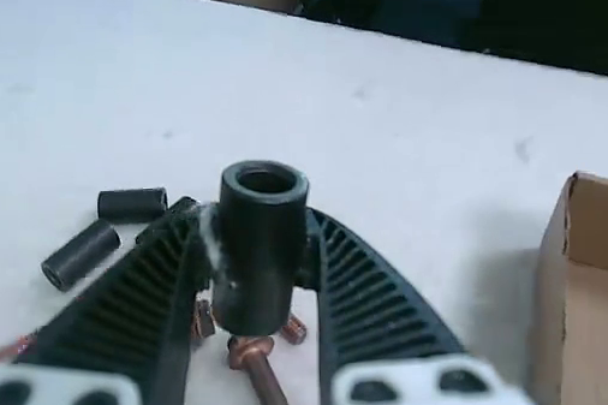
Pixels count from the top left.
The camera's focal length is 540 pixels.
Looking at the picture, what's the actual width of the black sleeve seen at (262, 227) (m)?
0.019 m.
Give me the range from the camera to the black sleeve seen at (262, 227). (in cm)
11.6 cm.
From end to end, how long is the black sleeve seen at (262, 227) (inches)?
1.7 in.
